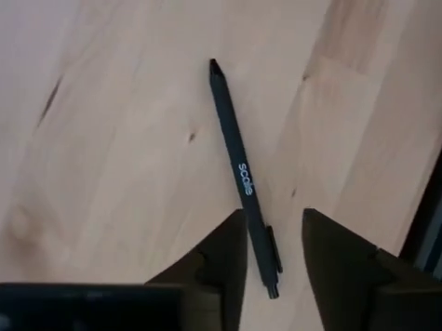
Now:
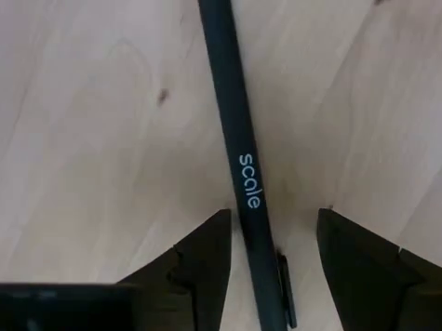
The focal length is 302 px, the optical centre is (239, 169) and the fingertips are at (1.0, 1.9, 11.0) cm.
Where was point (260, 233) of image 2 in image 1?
[254, 210]
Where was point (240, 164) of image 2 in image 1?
[239, 169]
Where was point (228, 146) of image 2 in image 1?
[231, 159]
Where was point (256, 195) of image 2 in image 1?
[250, 187]
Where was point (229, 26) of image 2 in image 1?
[227, 98]
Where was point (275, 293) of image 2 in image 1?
[268, 252]
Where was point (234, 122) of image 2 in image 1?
[234, 147]
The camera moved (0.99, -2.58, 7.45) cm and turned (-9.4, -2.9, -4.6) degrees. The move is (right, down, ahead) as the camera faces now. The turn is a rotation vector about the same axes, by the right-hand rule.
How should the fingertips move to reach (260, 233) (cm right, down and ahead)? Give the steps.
Match in image 1: (254, 210)
Lens distortion: small
With the camera's turn undone = (254, 210) rotated by (9.4, 2.9, 4.6) degrees = (268, 162)
Parallax in y = 162 - 233 = -71 px
Pixels from centre = 162 - 169 = -7 px
Depth = (focal length · move down - pixels from centre · move ahead) / parallax = (302 · (-2.58) - (-7) · 7.45) / (-71) = (-779.16 - (-52.15)) / (-71) = -727.01 / (-71) = 10.2 cm
Right of the camera = (x - centre x) · depth / focal length = (260 - 239) · 10.2 / 302 = 0.7 cm
Down from the camera = (y - centre y) · depth / focal length = (233 - 169) · 10.2 / 302 = 2.2 cm
Offset = (right, down, depth) - fingertips = (0.7, 2.2, 10.2) - (1.0, 1.9, 11.0) = (-0.3, 0.3, -0.8) cm
Between the fingers? yes
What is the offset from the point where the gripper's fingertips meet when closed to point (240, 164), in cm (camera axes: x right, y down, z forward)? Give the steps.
Match in image 1: (239, 169)
Lens distortion: small
With the camera's turn undone = (239, 169) rotated by (9.4, 2.9, 4.6) degrees = (256, 120)
Parallax in y = 120 - 164 = -44 px
Pixels from centre = 120 - 169 = -49 px
Depth = (focal length · move down - pixels from centre · move ahead) / parallax = (302 · (-2.58) - (-49) · 7.45) / (-44) = (-779.16 - (-365.05)) / (-44) = -414.11 / (-44) = 9.4 cm
Right of the camera = (x - centre x) · depth / focal length = (240 - 239) · 9.4 / 302 = 0.0 cm
Down from the camera = (y - centre y) · depth / focal length = (164 - 169) · 9.4 / 302 = -0.2 cm
Offset = (right, down, depth) - fingertips = (0.0, -0.2, 9.4) - (1.0, 1.9, 11.0) = (-1.0, -2.1, -1.6) cm
Between the fingers? no
